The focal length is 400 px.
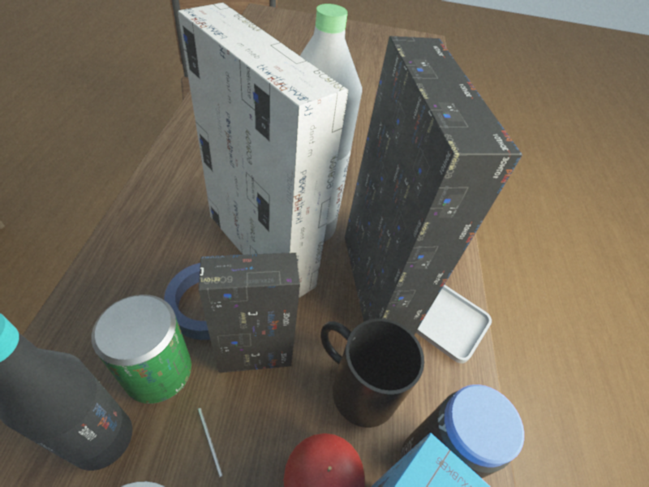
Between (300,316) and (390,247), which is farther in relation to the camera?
(300,316)

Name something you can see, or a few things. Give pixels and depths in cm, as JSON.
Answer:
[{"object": "jar", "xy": [474, 428], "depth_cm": 30.9}, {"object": "tray", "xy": [454, 325], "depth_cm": 53.7}, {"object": "mug", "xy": [378, 365], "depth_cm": 48.6}, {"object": "box", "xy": [263, 135], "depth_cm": 37.3}]

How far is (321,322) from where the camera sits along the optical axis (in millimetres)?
522

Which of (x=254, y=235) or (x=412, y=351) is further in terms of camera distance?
(x=254, y=235)

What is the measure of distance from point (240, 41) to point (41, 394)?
0.325 meters

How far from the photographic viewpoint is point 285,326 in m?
0.401

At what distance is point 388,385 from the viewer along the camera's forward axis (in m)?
0.474

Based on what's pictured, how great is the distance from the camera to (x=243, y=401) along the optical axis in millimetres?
449

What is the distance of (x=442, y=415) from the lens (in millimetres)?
330

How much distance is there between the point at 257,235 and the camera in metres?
0.500

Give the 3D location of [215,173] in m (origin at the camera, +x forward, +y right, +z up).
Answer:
(0.516, -0.141, 0.091)

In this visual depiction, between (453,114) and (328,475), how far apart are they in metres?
0.319

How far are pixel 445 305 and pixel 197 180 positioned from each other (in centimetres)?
44.0

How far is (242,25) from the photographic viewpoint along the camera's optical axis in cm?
38.7

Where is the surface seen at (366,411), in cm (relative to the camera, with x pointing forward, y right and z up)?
(40.5, 4.2, -17.0)

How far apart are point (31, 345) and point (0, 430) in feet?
0.740

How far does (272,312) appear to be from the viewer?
0.377m

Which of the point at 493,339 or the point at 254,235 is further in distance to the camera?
the point at 493,339
